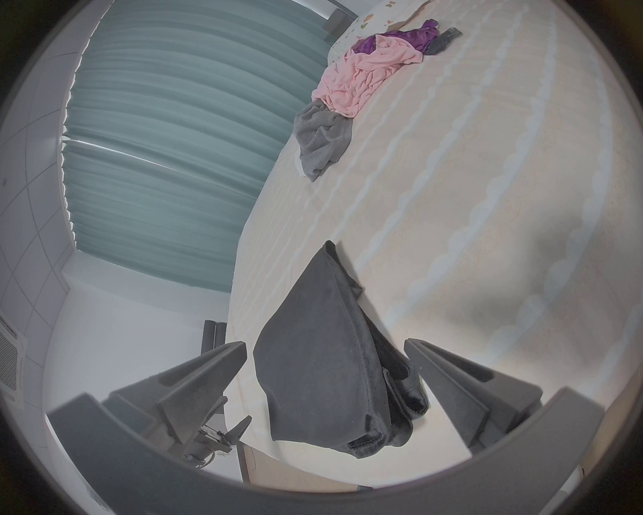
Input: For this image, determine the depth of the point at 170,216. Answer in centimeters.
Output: 147.8 centimeters
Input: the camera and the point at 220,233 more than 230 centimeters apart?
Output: No
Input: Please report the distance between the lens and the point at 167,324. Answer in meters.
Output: 1.742 meters
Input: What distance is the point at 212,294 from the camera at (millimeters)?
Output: 2319 millimeters
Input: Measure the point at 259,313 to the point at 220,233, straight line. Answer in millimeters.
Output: 1748 millimeters
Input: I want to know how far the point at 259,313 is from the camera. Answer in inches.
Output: 18.6 inches
